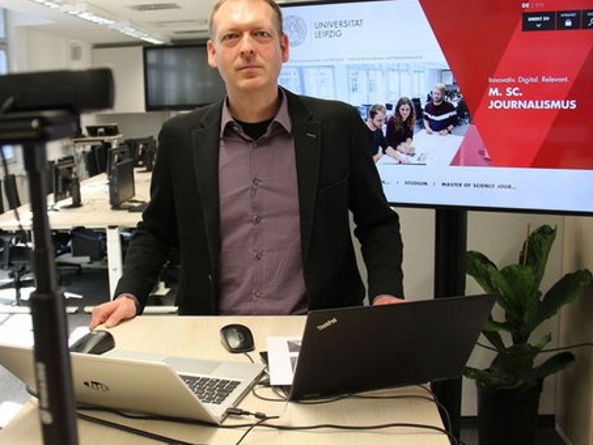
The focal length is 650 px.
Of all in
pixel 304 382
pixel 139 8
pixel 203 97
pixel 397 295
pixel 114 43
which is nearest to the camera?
pixel 304 382

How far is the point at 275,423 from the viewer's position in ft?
4.01

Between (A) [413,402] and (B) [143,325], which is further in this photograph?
(B) [143,325]

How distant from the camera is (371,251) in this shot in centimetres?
187

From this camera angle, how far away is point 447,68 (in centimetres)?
187

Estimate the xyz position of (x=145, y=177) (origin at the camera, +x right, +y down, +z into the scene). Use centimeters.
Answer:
(-172, -52, 737)

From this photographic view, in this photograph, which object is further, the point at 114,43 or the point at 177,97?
the point at 114,43

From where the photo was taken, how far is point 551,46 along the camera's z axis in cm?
175

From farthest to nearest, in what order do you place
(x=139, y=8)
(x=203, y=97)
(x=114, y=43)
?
(x=114, y=43), (x=203, y=97), (x=139, y=8)

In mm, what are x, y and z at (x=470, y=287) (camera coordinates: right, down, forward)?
(818, 305, 3084)

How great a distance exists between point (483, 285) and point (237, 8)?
1.65 m

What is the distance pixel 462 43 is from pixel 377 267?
666 millimetres

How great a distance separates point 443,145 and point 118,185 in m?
3.74

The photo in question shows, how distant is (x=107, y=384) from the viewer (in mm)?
1182

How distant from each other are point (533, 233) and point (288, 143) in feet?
4.72

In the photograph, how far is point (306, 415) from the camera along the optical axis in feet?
4.12

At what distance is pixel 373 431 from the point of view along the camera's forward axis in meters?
1.20

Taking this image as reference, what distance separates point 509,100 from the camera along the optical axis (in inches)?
71.8

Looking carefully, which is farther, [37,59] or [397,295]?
[37,59]

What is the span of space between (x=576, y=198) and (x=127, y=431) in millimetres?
1306

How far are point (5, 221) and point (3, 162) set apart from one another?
472cm

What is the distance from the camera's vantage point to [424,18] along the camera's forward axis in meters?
1.86

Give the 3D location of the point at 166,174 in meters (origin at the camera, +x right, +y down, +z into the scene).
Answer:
(-0.38, -0.14, 1.91)
